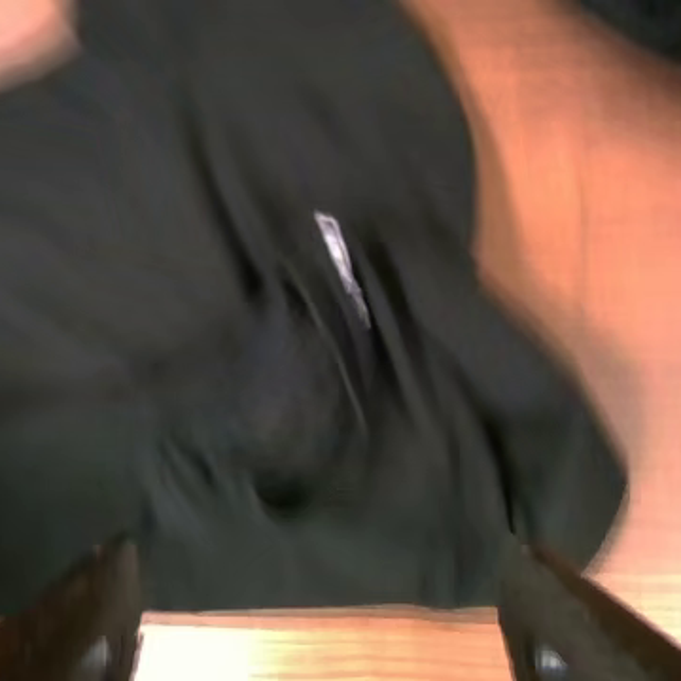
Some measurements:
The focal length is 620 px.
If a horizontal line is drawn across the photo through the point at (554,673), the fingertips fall above it.
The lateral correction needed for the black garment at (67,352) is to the left.
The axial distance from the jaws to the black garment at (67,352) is 0.228 m.
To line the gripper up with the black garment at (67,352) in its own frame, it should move 0.147 m to the left and 0.075 m down.
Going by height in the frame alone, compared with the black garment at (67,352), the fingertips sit lower.
